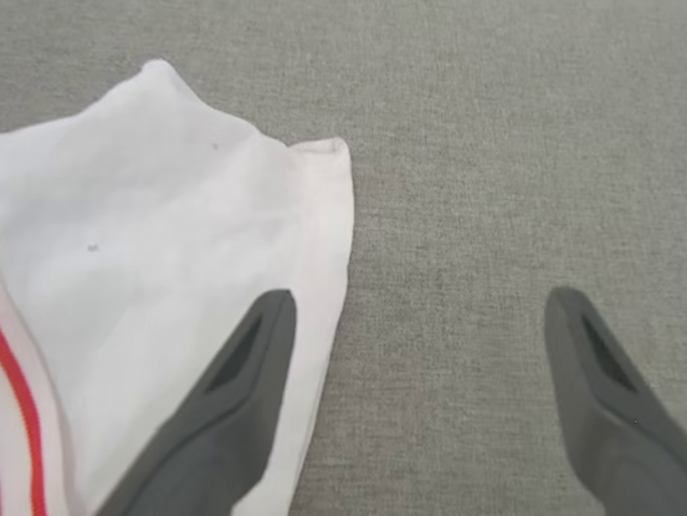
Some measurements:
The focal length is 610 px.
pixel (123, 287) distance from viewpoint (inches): 6.8
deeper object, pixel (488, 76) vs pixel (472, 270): pixel (488, 76)
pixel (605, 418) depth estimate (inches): 3.1
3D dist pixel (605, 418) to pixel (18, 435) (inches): 5.3
